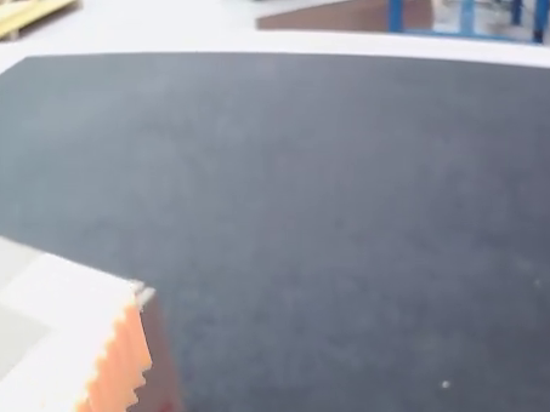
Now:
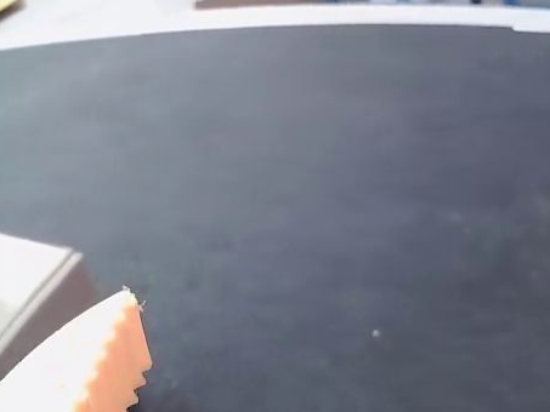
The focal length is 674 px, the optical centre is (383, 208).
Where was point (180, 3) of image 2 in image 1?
[241, 18]
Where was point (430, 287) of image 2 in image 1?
[499, 339]
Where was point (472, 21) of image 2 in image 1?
[541, 62]
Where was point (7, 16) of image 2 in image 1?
[63, 16]
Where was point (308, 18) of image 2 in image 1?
[379, 49]
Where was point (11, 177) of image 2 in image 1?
[70, 190]
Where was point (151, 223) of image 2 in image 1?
[217, 253]
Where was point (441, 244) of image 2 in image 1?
[511, 295]
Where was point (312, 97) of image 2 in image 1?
[384, 133]
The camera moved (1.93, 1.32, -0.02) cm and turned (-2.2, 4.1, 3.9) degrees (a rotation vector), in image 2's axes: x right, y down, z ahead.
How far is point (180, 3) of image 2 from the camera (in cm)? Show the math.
In image 1: (241, 18)
Lens distortion: too large to triangulate
Depth by eye ≈ 458.2 cm
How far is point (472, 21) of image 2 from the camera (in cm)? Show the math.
In image 1: (541, 62)
Lens distortion: too large to triangulate
Depth by eye ≈ 97.4 cm
